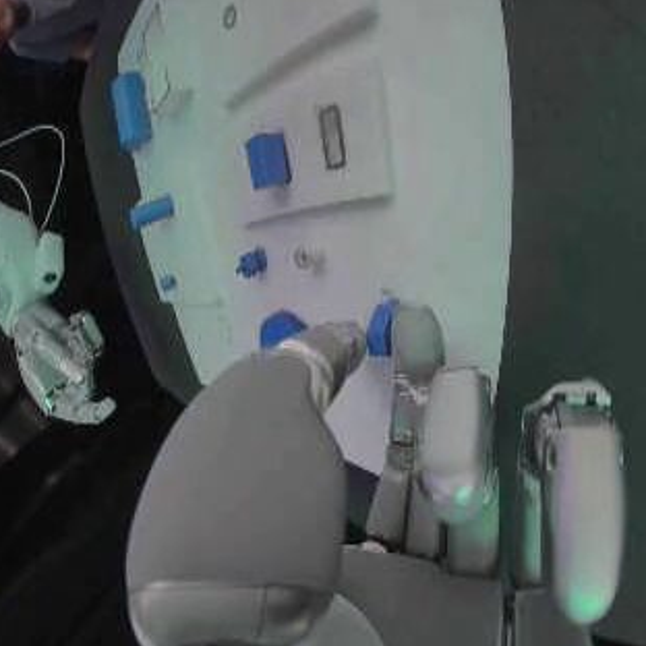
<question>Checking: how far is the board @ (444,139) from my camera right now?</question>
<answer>10.3 cm.</answer>
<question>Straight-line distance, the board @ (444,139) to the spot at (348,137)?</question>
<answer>4.3 cm.</answer>
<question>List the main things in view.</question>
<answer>robot hands, white board, blue pieces, white cable</answer>
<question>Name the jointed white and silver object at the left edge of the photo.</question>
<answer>robotic hand</answer>
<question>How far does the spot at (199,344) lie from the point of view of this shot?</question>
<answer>32.9 cm.</answer>
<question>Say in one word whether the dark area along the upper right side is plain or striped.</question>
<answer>plain</answer>
